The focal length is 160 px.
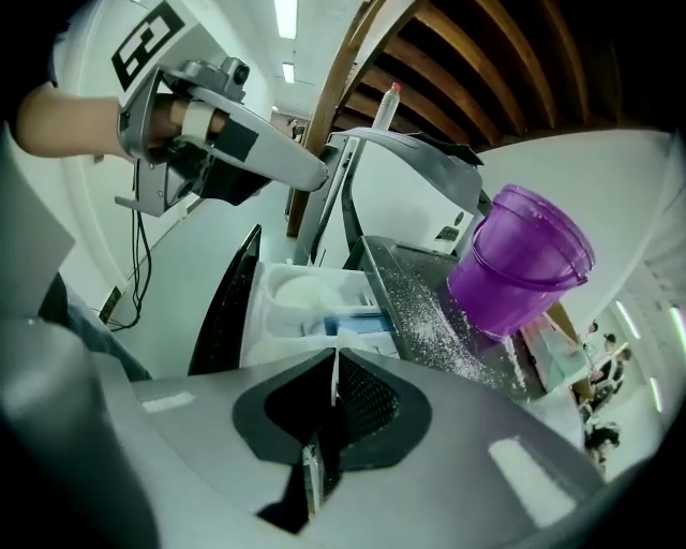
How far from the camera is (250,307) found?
148 millimetres

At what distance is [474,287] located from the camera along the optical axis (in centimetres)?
17.2

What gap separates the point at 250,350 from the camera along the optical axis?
12.0cm

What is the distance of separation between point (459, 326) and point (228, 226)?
85.49 inches

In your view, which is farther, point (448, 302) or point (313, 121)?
point (313, 121)

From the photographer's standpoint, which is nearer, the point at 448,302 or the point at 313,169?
the point at 313,169

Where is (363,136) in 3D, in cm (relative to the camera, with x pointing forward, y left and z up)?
(43.6, -7.5, 43.0)

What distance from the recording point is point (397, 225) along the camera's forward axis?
43.9 centimetres

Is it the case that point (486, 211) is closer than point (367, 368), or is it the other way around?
point (367, 368)

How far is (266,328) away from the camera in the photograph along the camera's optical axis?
14.4 cm

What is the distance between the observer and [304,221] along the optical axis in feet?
2.774

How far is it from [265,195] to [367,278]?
2.806m

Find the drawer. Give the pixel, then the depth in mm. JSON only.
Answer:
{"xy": [306, 303], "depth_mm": 186}

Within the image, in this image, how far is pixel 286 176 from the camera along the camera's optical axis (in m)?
0.095

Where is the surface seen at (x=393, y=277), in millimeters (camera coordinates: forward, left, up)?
(183, -62, -9)

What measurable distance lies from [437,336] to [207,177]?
0.860 feet

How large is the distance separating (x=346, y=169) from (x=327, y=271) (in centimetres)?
44.8

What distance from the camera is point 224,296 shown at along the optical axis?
0.110 metres
